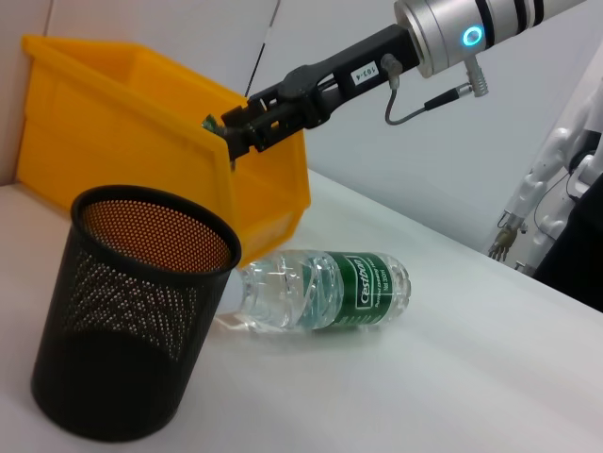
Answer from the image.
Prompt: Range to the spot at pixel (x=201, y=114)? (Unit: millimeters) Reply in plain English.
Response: Roughly 540 millimetres.

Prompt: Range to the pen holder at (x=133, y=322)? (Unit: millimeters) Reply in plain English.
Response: Roughly 267 millimetres.

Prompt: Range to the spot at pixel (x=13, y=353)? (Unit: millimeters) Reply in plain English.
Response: Roughly 316 millimetres.

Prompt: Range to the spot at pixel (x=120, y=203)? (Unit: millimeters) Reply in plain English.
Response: Roughly 313 millimetres.

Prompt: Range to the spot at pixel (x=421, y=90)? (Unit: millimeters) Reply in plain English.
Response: Roughly 781 millimetres.

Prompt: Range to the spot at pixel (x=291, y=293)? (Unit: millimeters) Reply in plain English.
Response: Roughly 410 millimetres.

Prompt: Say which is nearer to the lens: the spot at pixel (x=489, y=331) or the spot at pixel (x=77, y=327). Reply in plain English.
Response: The closer one is the spot at pixel (x=77, y=327).

